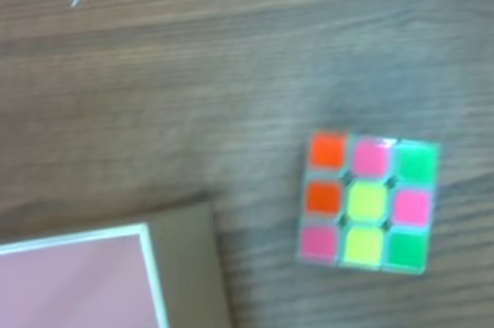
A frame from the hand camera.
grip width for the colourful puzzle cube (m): 0.055
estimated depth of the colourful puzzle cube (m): 0.209
